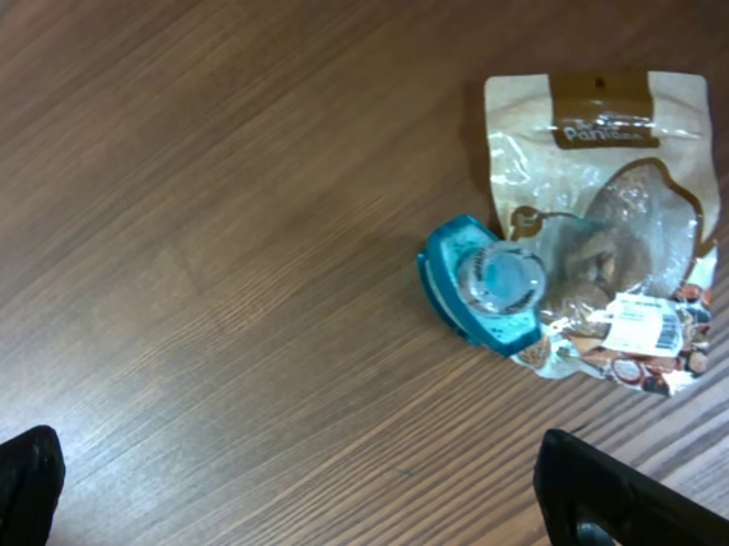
The gap from the gripper tips to the packet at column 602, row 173 is around 329mm.
